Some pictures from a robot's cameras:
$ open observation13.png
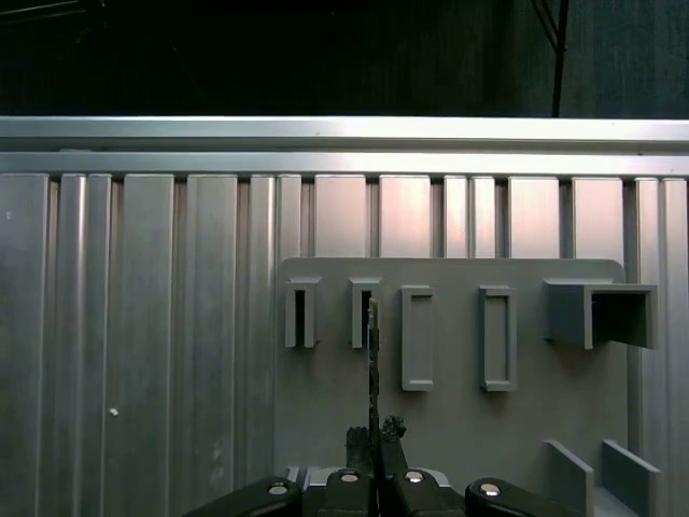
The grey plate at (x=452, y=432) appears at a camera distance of 9.8 in.
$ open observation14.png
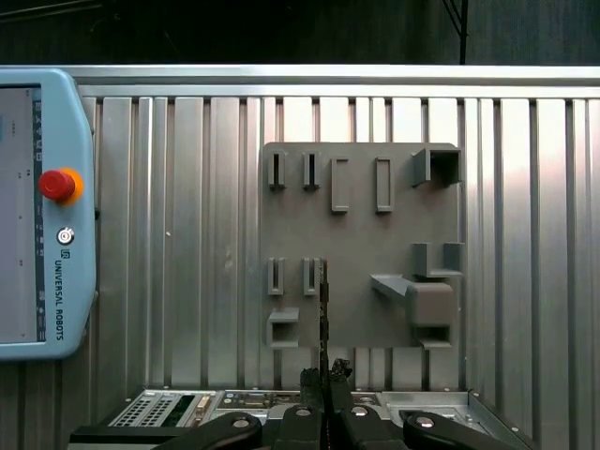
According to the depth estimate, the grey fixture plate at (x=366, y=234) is 15.4 in from the camera.
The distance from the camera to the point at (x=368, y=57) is 48.5 in.
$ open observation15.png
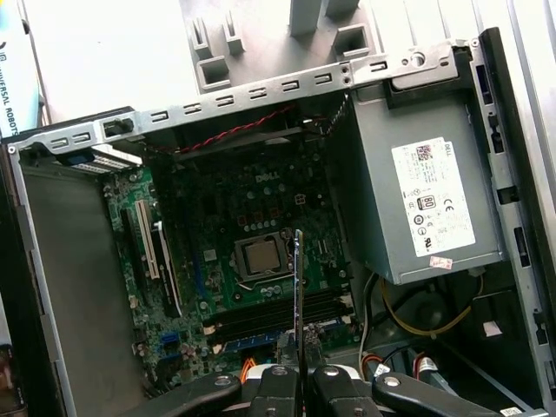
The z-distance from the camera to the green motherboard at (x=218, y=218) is 15.0 in.
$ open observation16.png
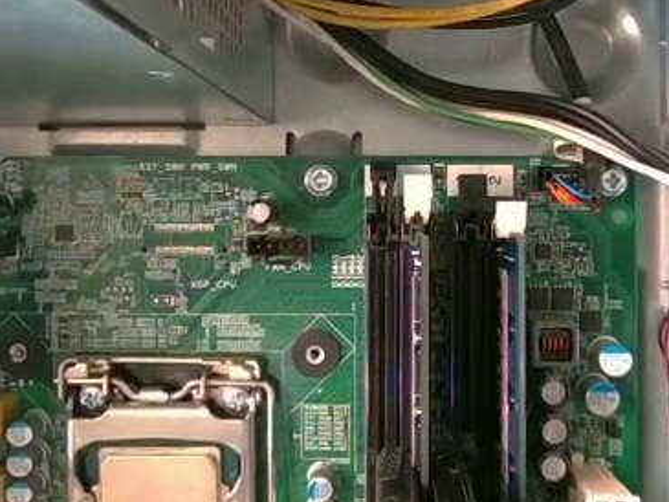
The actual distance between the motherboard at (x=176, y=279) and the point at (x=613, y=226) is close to 4.3 in.
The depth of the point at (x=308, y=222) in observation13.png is 10.3 in.
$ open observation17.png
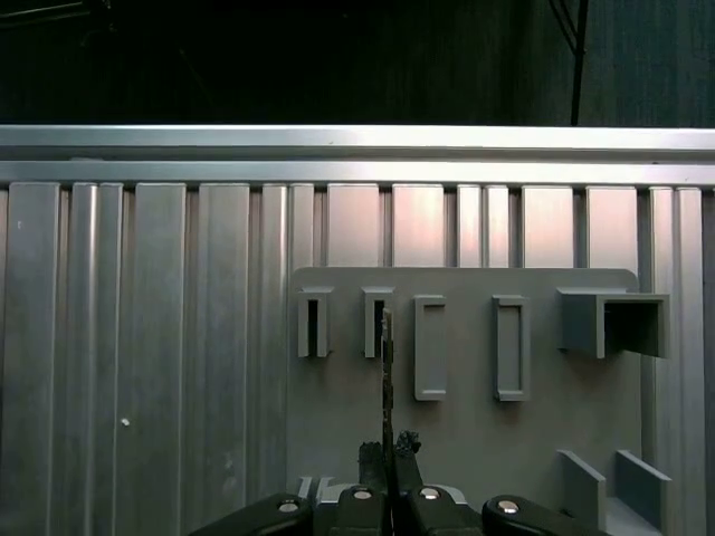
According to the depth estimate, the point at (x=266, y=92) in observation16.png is 7.0 in from the camera.
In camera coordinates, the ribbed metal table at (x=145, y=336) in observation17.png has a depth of 10.5 in.
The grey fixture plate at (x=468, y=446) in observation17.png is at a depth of 10.2 in.
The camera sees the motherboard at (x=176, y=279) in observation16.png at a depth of 7.3 in.
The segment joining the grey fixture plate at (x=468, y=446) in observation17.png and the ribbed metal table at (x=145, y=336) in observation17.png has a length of 8.0 in.
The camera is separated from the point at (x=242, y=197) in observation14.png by 15.7 in.
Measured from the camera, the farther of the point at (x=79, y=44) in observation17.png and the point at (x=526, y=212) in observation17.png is the point at (x=79, y=44) in observation17.png.
